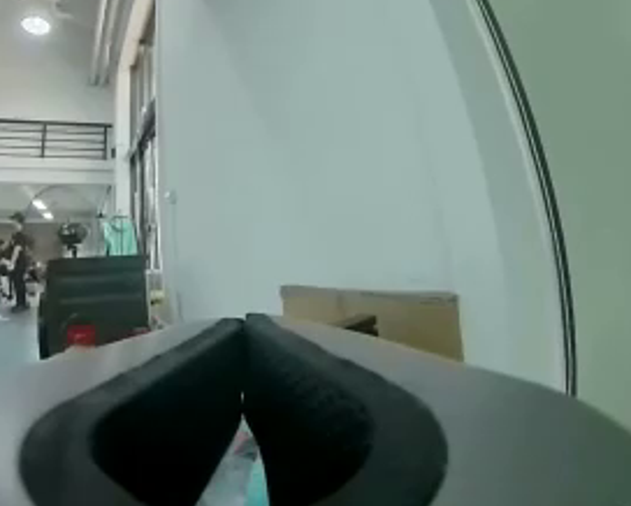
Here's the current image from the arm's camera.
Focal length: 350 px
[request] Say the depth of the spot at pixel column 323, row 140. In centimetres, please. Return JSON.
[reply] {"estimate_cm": 91}
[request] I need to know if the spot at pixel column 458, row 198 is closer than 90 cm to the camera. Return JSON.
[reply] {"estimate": true}
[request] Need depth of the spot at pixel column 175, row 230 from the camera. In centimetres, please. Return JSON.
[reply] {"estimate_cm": 223}
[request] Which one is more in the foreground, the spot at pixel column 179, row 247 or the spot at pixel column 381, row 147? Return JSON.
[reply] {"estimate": "spot at pixel column 381, row 147"}
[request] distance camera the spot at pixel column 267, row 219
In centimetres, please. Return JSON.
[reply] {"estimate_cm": 121}
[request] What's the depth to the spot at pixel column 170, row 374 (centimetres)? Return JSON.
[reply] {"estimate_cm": 8}
